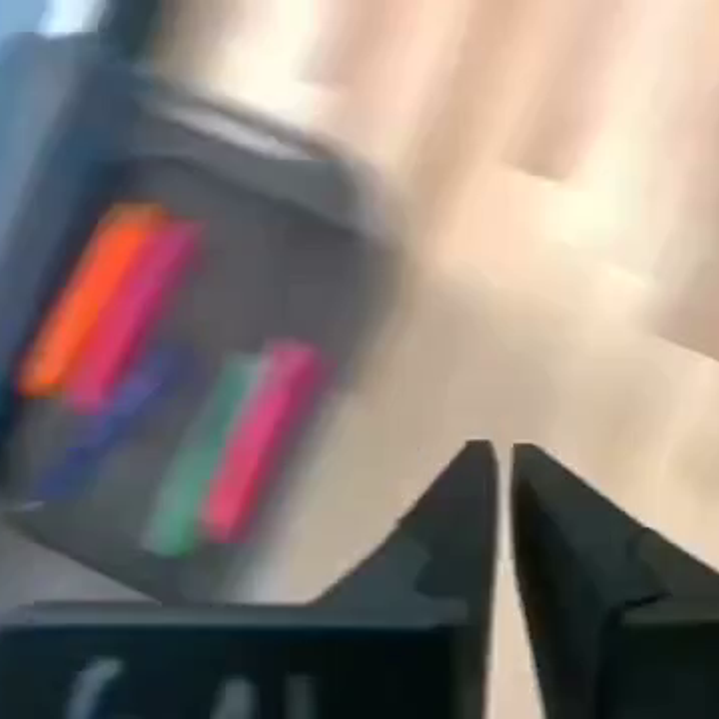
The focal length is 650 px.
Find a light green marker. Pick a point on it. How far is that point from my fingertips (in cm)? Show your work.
Where the fingertips would meet: pixel (514, 479), depth: about 11.0 cm
Light green marker: pixel (172, 538), depth: about 26.2 cm
Ahead = object depth - fingertip depth = 26.2 - 11.0 = 15.2 cm
Right of the fingertips: about -12.5 cm
Down from the fingertips: about 5.1 cm
Distance = sqrt(ahead^2 + right^2 + down^2) = sqrt(15.2^2 + (-12.5)^2 + 5.1^2) = 20.3 cm
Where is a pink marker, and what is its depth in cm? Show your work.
Location: (136, 308)
Edge pixels: (75, 408), (184, 224)
Apparent size = sqrt((184 - 75)^2 + (408 - 224)^2) = 214 px
Real size: about 8.8 cm
Distance = focal length * real size / apparent size = 650 * 8.8 / 214 = 26.7 cm
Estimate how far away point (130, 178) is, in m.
0.27
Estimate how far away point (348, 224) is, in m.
0.26
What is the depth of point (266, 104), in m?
0.27
